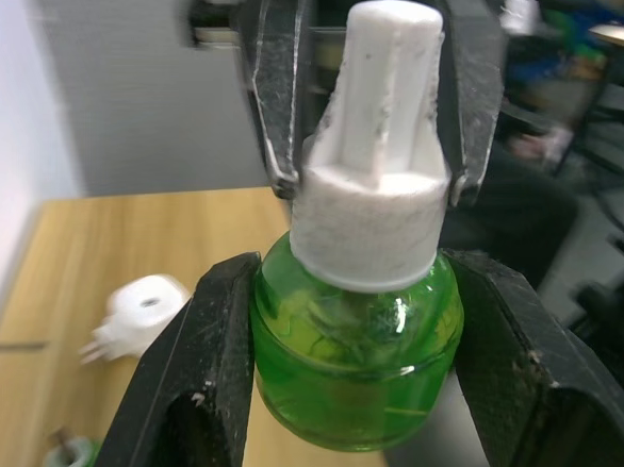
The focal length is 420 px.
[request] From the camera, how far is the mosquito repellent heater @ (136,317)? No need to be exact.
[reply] The depth at the mosquito repellent heater @ (136,317) is 34 centimeters.
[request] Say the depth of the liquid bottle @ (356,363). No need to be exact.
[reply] The liquid bottle @ (356,363) sits 7 centimeters from the camera.
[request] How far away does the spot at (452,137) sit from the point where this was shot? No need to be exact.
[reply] Measured from the camera, the spot at (452,137) is 7 centimeters away.
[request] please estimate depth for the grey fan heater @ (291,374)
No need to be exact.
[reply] I don't see any grey fan heater in this image.
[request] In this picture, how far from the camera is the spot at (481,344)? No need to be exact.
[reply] Relative to the camera, the spot at (481,344) sits at a depth of 7 centimeters.
